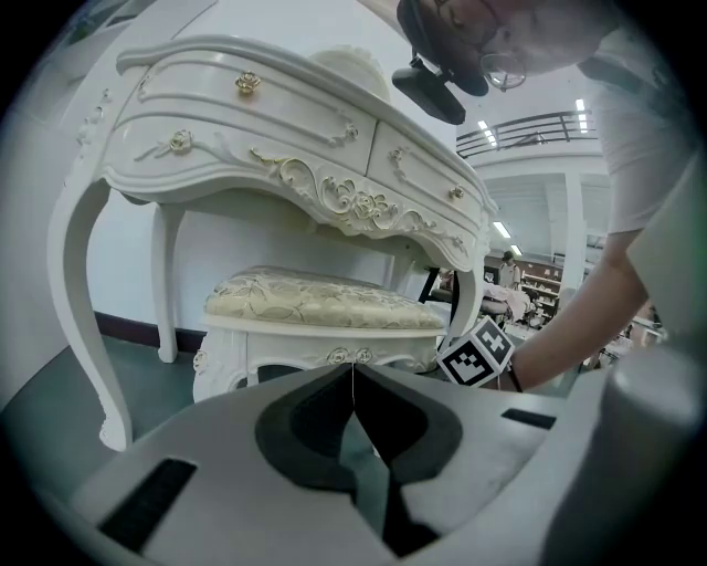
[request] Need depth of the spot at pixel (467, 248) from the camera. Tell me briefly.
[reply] Approximately 35.3 centimeters.
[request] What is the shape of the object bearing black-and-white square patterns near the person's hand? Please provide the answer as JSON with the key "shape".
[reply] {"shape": "cube"}
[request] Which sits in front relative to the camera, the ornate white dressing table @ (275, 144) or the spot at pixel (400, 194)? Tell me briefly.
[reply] It looks like the ornate white dressing table @ (275, 144) is nearer.
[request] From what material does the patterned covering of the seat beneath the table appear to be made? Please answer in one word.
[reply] Fabric
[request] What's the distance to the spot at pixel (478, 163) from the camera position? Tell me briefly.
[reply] It's about 207.1 centimeters away.
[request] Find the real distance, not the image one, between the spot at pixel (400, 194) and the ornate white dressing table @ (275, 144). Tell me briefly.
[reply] About 20.9 centimeters.
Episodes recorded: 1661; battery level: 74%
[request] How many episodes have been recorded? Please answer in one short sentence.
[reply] A total of 1661 episodes have been recorded.
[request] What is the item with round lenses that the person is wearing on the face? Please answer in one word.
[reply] Glasses
